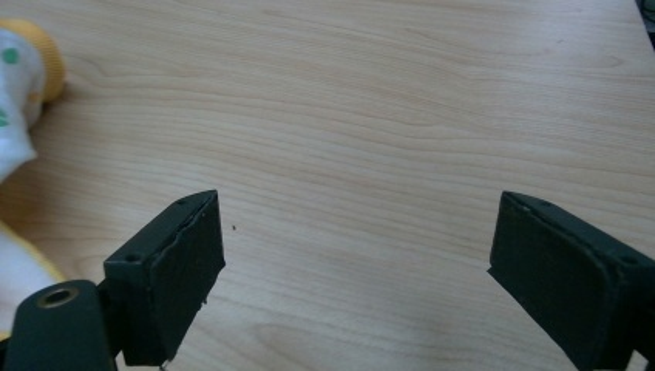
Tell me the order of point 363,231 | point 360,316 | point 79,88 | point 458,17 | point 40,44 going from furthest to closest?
1. point 458,17
2. point 79,88
3. point 40,44
4. point 363,231
5. point 360,316

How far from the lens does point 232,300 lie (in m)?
0.134

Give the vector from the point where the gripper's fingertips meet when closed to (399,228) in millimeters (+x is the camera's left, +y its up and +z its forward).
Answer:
(-23, -12, 37)

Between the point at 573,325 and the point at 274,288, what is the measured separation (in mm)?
100

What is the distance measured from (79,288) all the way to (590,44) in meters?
0.297

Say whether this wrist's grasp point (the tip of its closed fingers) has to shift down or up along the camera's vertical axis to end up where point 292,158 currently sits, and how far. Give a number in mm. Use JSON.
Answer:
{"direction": "up", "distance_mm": 20}

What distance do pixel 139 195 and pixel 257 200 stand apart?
60 millimetres

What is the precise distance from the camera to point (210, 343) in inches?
4.90

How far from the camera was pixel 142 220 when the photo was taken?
15.8 cm

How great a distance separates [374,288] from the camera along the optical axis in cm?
13.4

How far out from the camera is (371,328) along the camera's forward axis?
0.125 metres

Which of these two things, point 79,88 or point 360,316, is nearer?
point 360,316

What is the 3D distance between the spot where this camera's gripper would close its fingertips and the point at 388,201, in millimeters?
49

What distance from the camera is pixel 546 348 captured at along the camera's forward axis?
0.386ft

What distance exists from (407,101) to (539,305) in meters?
0.143

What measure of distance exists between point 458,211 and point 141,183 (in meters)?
0.156

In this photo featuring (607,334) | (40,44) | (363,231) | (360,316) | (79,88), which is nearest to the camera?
(607,334)

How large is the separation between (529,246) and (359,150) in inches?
4.22

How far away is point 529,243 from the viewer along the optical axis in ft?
0.263

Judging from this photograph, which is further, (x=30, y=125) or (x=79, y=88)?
(x=79, y=88)

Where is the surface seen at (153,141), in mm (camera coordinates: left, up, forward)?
(98, 25, 189)

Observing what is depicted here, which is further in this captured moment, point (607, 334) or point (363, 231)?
point (363, 231)

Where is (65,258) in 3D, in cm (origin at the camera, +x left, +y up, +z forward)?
(11.6, -3.3, 14.8)

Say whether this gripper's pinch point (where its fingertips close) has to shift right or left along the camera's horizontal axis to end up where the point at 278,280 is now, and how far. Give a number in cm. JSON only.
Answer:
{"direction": "left", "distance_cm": 2.8}

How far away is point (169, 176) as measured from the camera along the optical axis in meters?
0.173

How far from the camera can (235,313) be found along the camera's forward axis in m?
0.131

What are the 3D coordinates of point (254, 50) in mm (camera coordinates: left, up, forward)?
(52, 96, 238)
